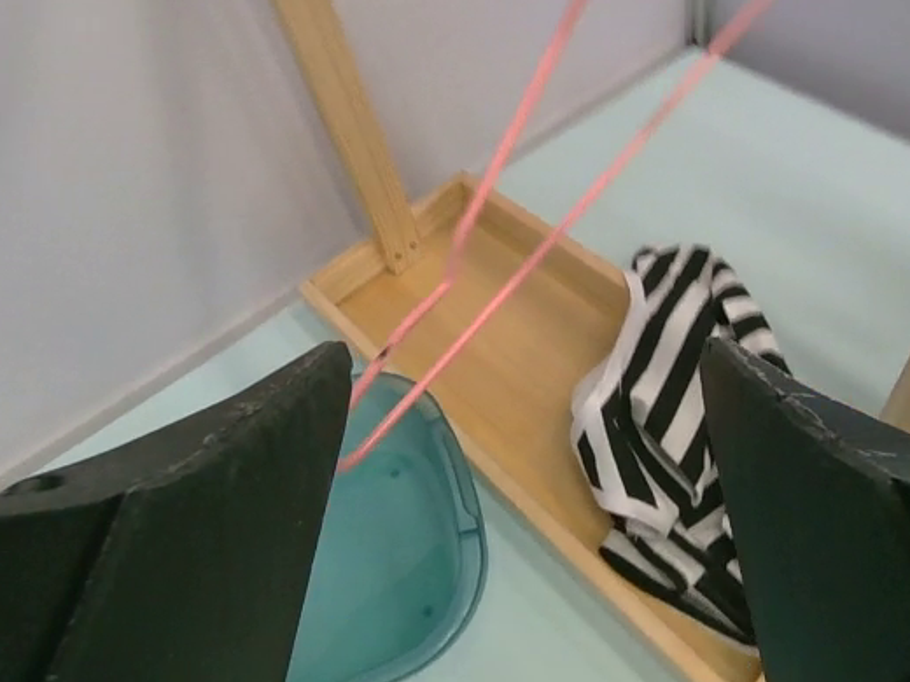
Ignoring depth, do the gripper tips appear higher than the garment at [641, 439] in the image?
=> Yes
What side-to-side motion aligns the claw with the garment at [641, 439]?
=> Right 8.5 centimeters
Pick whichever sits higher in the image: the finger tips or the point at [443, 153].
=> The point at [443, 153]
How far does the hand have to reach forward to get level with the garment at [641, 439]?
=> About 15.3 centimeters
